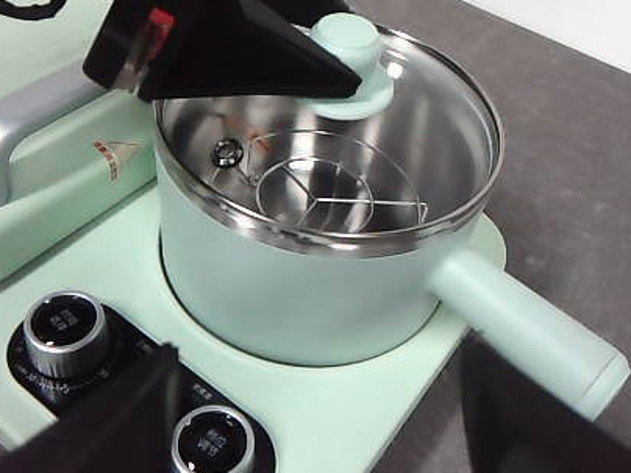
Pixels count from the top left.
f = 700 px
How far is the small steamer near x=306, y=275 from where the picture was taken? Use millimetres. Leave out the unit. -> 279
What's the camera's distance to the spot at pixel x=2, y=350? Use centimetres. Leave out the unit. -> 31.5
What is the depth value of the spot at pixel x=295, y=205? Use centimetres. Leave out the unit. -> 36.1
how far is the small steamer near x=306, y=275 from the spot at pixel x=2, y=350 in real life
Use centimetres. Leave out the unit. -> 14.3
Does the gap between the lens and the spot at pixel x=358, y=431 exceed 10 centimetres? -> yes
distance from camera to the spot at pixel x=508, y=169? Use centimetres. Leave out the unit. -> 53.0
